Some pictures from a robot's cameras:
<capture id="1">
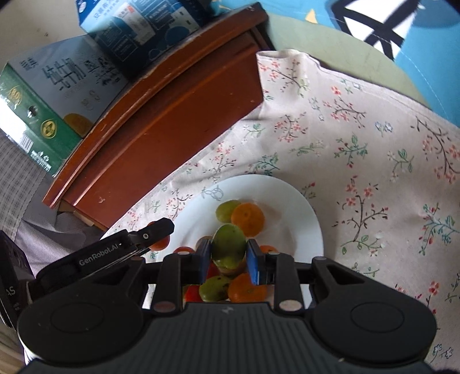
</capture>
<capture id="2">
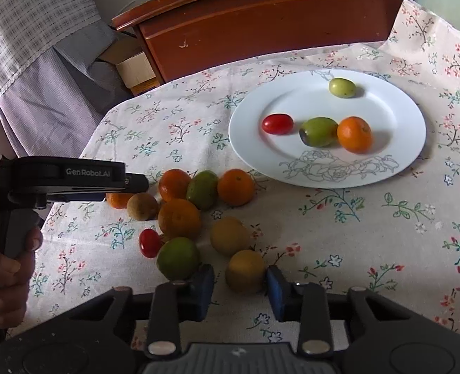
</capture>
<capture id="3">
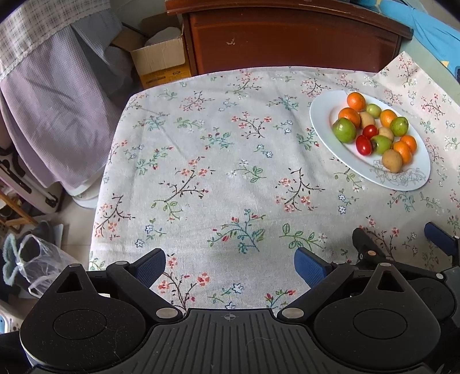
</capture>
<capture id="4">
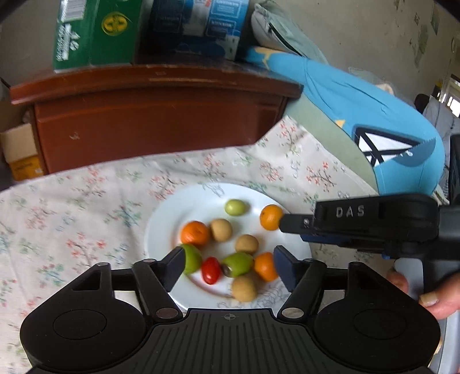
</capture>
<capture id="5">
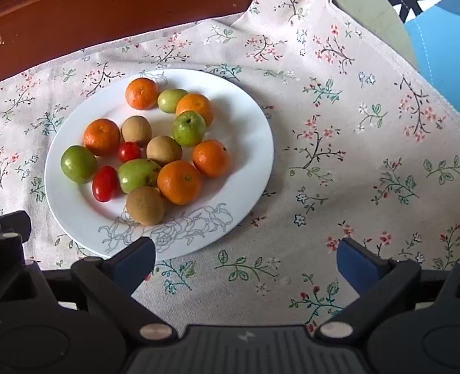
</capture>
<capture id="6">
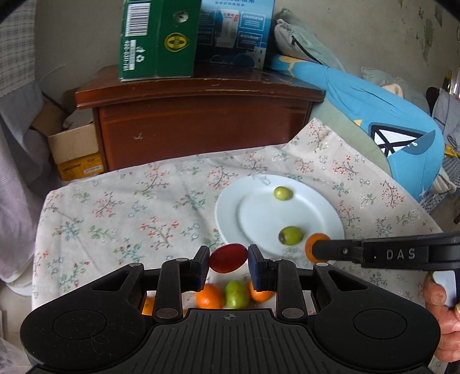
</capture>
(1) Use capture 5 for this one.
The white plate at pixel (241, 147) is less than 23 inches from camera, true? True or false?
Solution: true
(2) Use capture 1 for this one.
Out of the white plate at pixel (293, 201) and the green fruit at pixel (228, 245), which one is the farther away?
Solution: the white plate
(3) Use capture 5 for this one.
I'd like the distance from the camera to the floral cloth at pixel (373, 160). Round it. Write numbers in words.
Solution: ten inches
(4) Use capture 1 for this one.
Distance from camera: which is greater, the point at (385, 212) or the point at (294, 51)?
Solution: the point at (294, 51)
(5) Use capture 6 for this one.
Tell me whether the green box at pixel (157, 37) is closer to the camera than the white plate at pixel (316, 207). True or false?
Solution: true
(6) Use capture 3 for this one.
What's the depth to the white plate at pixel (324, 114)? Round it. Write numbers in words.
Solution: ten inches
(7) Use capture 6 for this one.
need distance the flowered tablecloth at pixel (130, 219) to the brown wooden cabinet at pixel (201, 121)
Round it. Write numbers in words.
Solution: eight inches
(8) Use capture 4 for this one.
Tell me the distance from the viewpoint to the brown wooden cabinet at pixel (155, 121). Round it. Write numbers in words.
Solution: twelve inches
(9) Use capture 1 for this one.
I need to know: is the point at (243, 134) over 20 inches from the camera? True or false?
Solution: false
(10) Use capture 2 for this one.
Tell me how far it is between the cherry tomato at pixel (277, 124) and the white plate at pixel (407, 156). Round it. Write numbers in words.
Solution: five inches
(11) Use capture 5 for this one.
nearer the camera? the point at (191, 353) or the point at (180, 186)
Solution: the point at (191, 353)
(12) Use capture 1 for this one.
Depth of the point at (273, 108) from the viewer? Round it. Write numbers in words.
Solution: twelve inches
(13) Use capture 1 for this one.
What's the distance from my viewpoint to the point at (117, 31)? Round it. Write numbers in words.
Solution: thirteen inches
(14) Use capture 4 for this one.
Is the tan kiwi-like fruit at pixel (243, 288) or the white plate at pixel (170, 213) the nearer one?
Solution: the tan kiwi-like fruit
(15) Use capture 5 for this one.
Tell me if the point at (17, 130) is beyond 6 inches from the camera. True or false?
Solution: true
